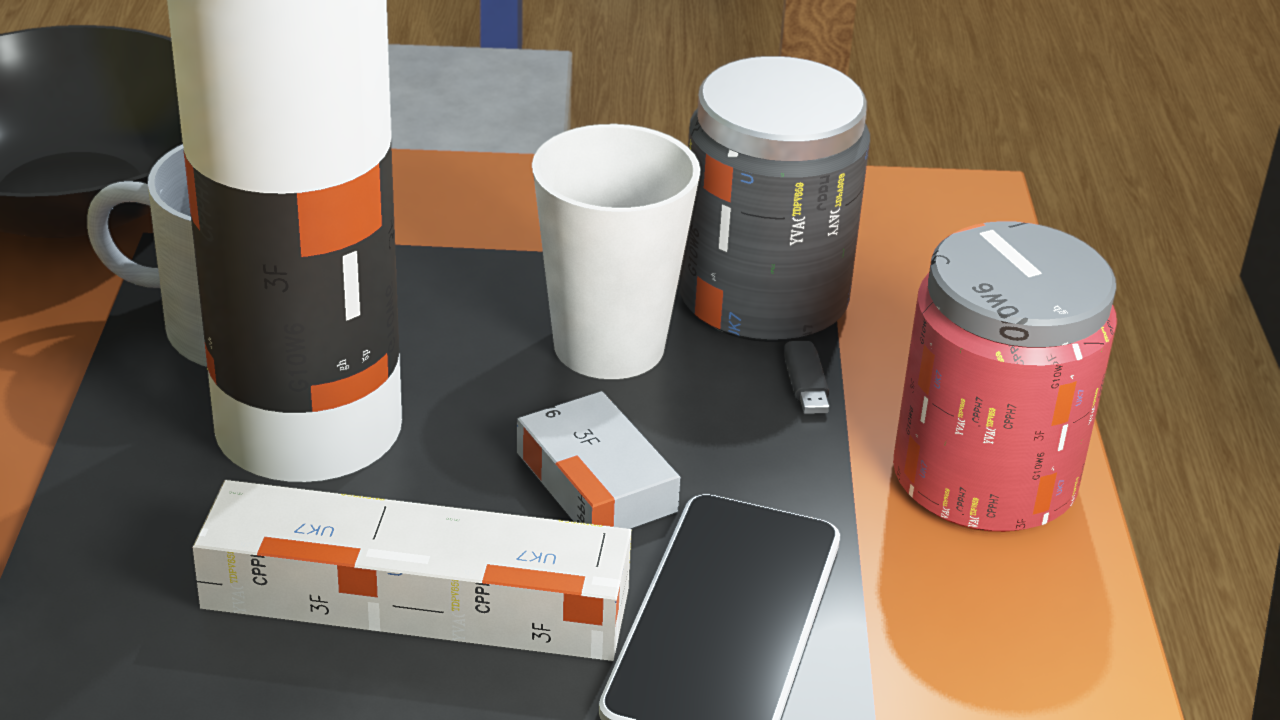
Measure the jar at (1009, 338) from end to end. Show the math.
True span ≈ 13.9 cm
Edge pixels: (967, 527), (1035, 225)
Apparent span = sqrt((1035 - 967)^2 + (527 - 225)^2) = 310 px
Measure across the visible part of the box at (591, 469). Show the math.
True span ≈ 5.0 cm
Edge pixels: (556, 499), (638, 431)
Apparent span = sqrt((638 - 556)^2 + (499 - 431)^2) = 107 px
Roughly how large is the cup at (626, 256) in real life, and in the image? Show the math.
True span ≈ 12.2 cm
Edge pixels: (611, 125), (640, 373)
Apparent span = sqrt((640 - 611)^2 + (373 - 125)^2) = 250 px
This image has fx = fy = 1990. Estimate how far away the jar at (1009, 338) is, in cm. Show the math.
Distance from the camera = focal length * true span / apparent span = 1990 * 13.9 / 310 = 89.2 cm
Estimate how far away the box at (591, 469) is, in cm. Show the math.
Distance from the camera = focal length * true span / apparent span = 1990 * 5.0 / 107 = 93.0 cm
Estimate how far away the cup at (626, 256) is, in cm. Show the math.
Distance from the camera = focal length * true span / apparent span = 1990 * 12.2 / 250 = 97.1 cm
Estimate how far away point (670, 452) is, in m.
0.941
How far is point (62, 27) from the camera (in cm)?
113.7
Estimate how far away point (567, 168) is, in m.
0.975
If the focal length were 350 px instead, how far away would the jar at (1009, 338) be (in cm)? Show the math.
Distance from the camera = focal length * true span / apparent span = 350 * 13.9 / 310 = 15.7 cm
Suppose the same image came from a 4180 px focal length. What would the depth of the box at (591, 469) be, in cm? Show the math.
Distance from the camera = focal length * true span / apparent span = 4180 * 5.0 / 107 = 195.3 cm
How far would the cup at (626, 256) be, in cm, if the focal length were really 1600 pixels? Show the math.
Distance from the camera = focal length * true span / apparent span = 1600 * 12.2 / 250 = 78.1 cm
